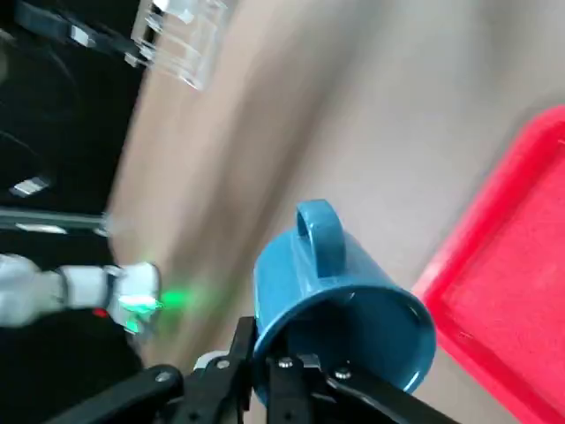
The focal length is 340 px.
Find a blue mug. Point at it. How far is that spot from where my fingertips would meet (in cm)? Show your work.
Where the fingertips would meet: at (264, 333), depth ≈ 15.6 cm
Blue mug: at (324, 295), depth ≈ 11.8 cm
Forward = object depth - fingertip depth = 11.8 - 15.6 = -3.8 cm
Right of the fingertips ≈ 2.3 cm
Down from the fingertips ≈ -2.6 cm
Total distance = sqrt(forward^2 + right^2 + down^2) = sqrt((-3.8)^2 + 2.3^2 + (-2.6)^2) = 5.1 cm
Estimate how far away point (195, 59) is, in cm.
100.0
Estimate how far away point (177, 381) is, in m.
0.105
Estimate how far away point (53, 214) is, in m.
1.426
